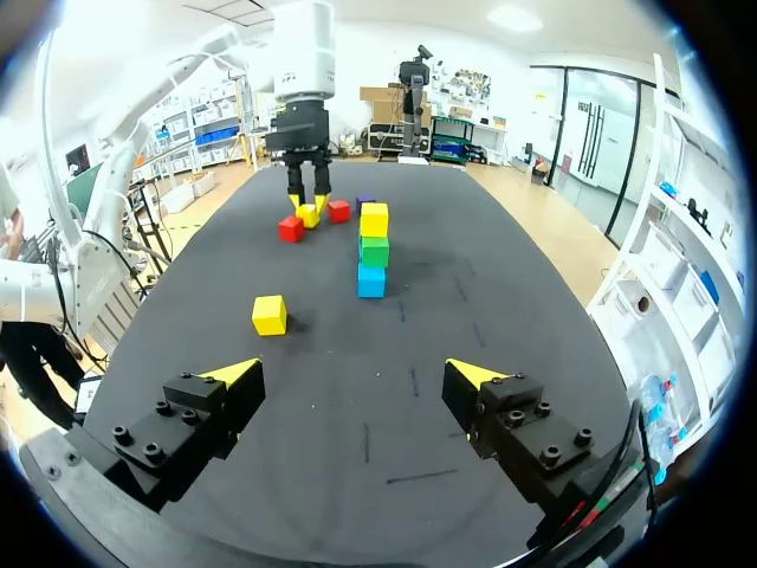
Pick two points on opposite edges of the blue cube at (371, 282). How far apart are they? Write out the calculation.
Actual span ≈ 3.7 cm
Opposite edges: (371, 298), (372, 267)
Span in the image = √((372 - 371)² + (298 - 267)²) = 31 px
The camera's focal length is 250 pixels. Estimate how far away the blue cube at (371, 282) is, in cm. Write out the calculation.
Distance from the camera = focal length · actual span / span in the image = 250 · 3.7 / 31 = 29.8 cm
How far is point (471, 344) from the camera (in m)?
0.242
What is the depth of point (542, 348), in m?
0.230
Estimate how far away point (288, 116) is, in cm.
30.3
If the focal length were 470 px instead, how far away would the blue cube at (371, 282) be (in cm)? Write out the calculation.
Distance from the camera = focal length · actual span / span in the image = 470 · 3.7 / 31 = 56.1 cm
